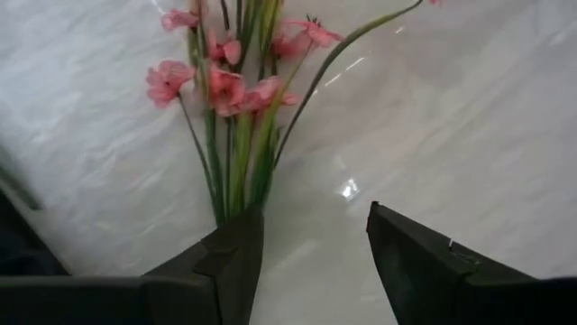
Input: Along the viewing direction, how far away is the pink blossom spray at pixel (226, 100) in cm?
Output: 19.4 centimeters.
Input: the camera and the point at (4, 199) more than 36 centimeters apart?
Output: No.
Input: Find the distance between the point at (350, 217) and the camera. [cm]
Output: 20.9 centimeters.
Input: What's the range from the camera to the point at (145, 145) in cm?
Output: 20.2 centimeters.
Input: Depth to the point at (336, 35), please. [cm]
Output: 21.3 centimeters.
Input: Find the distance between the point at (369, 300) and the camera. [cm]
Output: 20.8 centimeters.
Input: How far away does the point at (222, 15) sit from the point where this was shot in cm?
Output: 20.9 centimeters.
